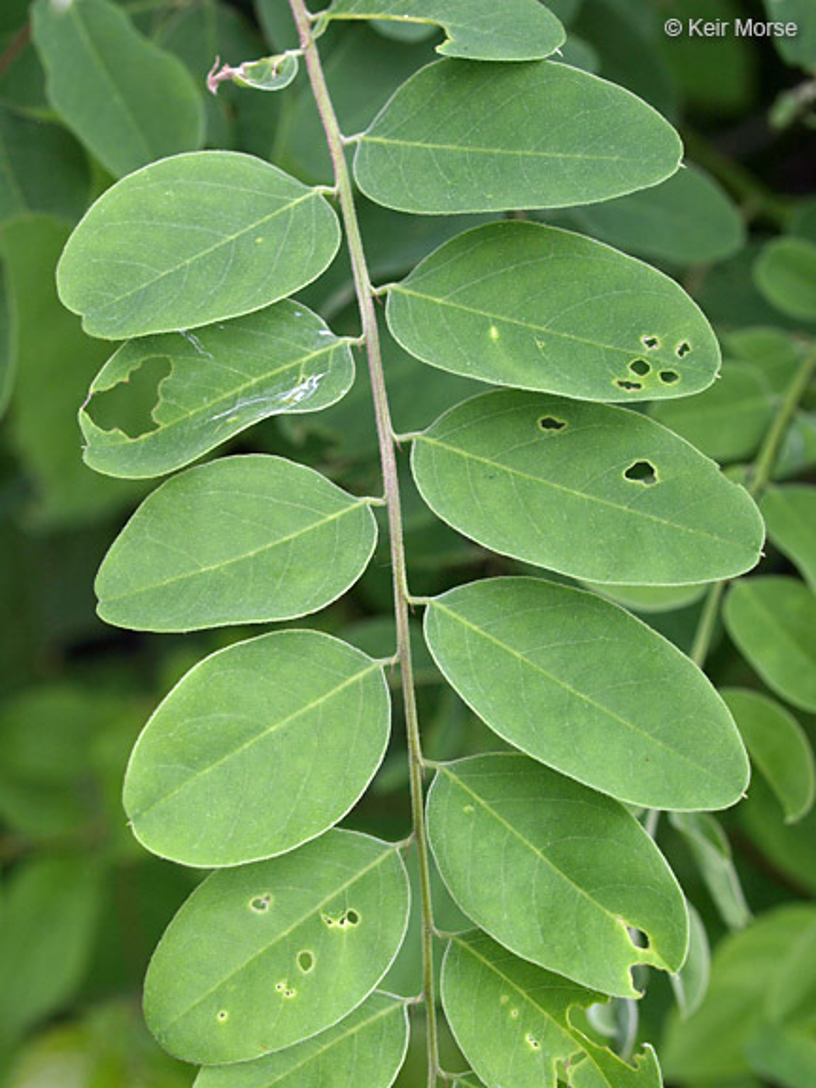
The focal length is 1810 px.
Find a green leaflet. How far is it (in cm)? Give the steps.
Location: (586, 493)
Edges: (416, 444), (760, 543)
Size in the image = sqrt((760 - 416)**2 + (543 - 444)**2) = 358 px
Real size ~ 3.7 cm
Distance from the camera = focal length * real size / size in the image = 1810 * 3.7 / 358 = 18.7 cm
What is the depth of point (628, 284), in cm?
18.8
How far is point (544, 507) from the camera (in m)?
0.188
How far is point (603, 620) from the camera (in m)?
0.185
